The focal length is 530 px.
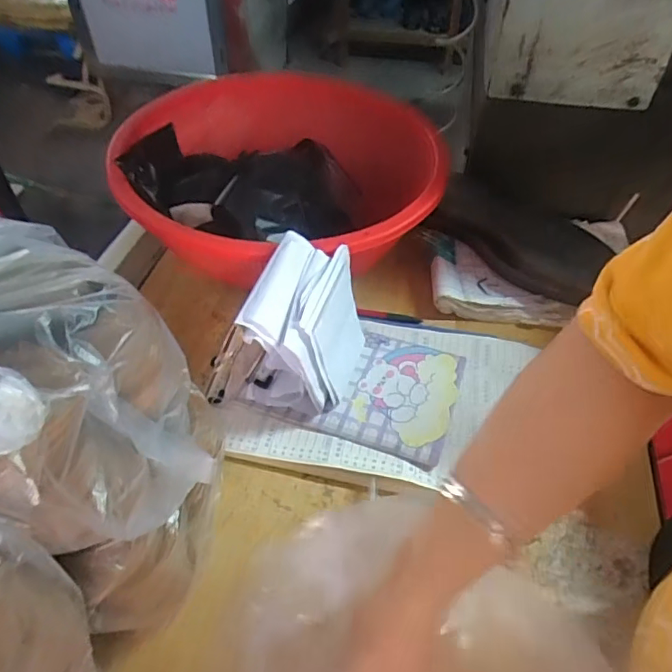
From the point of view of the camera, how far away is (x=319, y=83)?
0.754 metres

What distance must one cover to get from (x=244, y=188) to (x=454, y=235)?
298mm

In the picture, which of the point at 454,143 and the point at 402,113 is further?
the point at 454,143

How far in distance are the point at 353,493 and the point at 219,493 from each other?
0.125 m

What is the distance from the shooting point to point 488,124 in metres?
0.700

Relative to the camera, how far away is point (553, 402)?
29.4cm

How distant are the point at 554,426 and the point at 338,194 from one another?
46.9cm

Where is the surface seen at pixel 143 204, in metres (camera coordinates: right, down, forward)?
(-0.202, -0.138, 0.555)

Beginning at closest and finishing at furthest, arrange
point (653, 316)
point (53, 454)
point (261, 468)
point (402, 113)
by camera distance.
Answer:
point (653, 316)
point (53, 454)
point (261, 468)
point (402, 113)

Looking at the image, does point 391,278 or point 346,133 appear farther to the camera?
point 346,133

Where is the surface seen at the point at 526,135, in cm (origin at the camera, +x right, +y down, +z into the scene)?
(25.6, -26.9, 70.6)

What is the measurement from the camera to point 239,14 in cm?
212.2

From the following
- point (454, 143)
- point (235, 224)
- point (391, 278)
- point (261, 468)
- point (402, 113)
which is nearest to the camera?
point (261, 468)

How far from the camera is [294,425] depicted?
53.3 cm

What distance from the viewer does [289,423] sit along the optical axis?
1.751ft

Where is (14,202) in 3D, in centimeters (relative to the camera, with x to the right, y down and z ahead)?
(-60.1, -24.9, 98.3)

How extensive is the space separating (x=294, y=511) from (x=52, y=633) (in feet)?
0.764

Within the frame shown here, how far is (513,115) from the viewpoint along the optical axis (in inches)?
27.12

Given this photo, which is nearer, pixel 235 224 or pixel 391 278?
pixel 235 224

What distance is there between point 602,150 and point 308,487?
58.2 centimetres

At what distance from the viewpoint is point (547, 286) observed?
0.643m

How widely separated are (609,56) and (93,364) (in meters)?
0.655

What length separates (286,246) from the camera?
501mm
